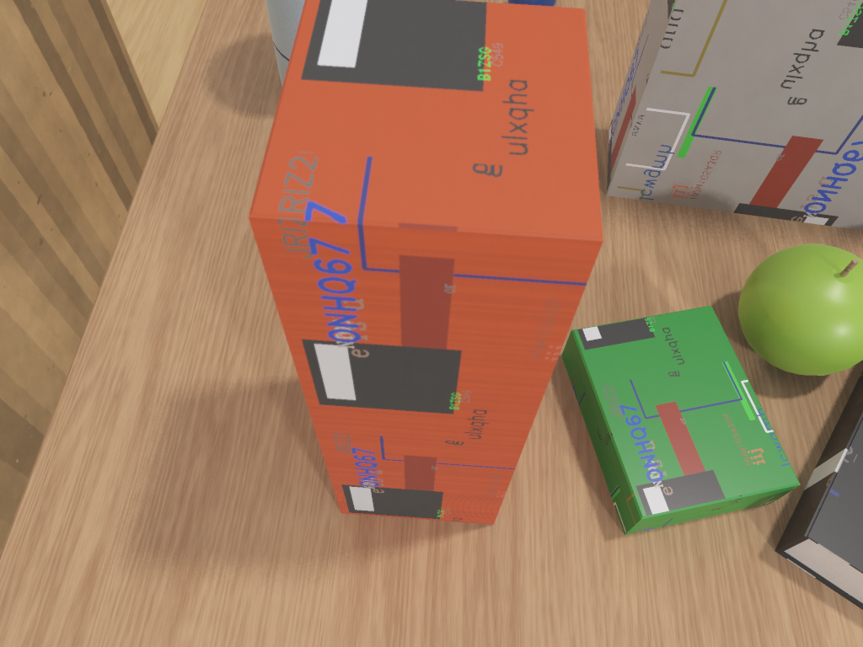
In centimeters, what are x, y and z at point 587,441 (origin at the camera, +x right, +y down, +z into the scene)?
(7.2, 5.4, 31.9)

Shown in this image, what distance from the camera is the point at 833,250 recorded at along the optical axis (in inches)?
12.25

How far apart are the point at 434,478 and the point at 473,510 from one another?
41 millimetres

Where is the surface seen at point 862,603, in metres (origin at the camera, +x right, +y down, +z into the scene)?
(0.177, 0.115, 0.284)

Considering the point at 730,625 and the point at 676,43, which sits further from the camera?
the point at 676,43

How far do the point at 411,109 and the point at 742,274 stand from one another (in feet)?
0.934

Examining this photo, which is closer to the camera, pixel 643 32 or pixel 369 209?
pixel 369 209

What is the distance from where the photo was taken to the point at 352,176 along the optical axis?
5.24 inches

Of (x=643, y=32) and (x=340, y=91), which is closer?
(x=340, y=91)

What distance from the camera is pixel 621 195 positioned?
0.393 metres

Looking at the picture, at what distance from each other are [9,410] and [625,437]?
827 millimetres

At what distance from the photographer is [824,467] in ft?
0.992

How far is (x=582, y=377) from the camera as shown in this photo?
0.315 metres

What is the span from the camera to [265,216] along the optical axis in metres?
0.128

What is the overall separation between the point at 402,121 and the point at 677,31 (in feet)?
0.707

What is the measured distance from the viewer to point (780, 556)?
294mm

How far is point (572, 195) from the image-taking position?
132 millimetres
